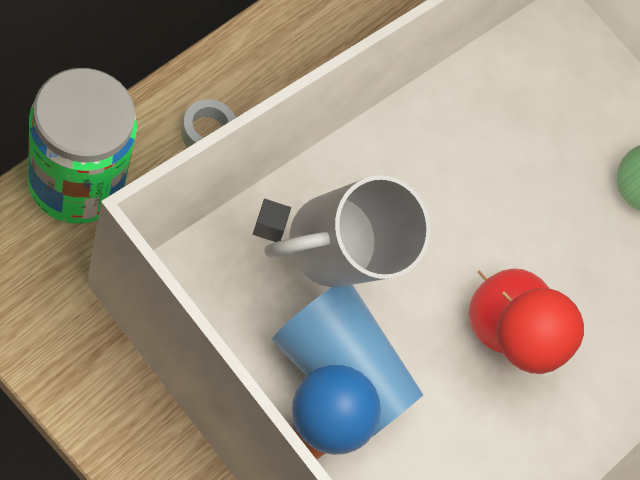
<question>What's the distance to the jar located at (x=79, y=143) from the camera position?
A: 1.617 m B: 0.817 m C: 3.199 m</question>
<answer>B</answer>
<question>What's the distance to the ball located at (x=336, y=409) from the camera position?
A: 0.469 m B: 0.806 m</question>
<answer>B</answer>
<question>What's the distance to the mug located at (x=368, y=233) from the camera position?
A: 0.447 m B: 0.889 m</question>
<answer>B</answer>
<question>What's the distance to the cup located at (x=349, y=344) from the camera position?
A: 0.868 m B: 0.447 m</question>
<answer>A</answer>
